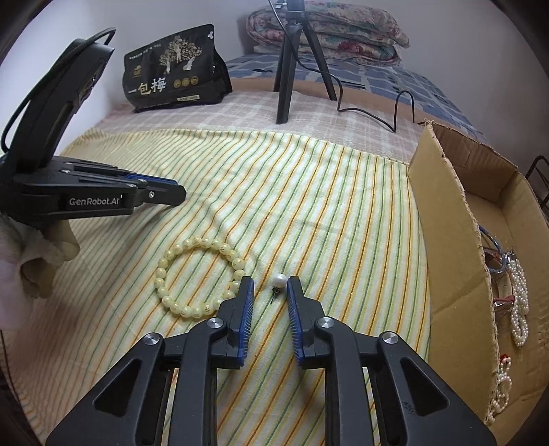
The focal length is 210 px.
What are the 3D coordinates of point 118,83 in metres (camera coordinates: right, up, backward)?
(-0.418, 0.397, -0.362)

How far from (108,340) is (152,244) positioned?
8.5 cm

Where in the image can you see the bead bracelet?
(195, 274)

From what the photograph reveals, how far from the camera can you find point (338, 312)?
112 mm

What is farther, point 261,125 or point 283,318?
point 261,125

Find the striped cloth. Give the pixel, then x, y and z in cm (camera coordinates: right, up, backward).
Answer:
(308, 191), at (3.2, 3.0, -16.9)

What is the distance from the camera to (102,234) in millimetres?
155

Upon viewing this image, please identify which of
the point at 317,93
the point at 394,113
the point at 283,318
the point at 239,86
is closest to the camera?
the point at 283,318

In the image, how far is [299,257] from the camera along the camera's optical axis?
135 millimetres

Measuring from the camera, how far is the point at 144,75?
28.1cm

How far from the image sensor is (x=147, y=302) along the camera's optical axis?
0.119 meters

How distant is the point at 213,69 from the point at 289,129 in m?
0.189

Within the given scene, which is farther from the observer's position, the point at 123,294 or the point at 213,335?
the point at 123,294

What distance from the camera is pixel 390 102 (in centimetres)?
31.4

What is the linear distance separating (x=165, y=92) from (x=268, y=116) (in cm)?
22.1

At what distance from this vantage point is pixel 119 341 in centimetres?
10.2

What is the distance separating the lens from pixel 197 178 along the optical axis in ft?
0.613

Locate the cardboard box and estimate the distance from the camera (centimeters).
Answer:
[446, 219], 10.1 centimeters

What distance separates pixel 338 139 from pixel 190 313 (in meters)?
0.225

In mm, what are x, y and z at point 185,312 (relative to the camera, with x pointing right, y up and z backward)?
(-51, -51, -113)
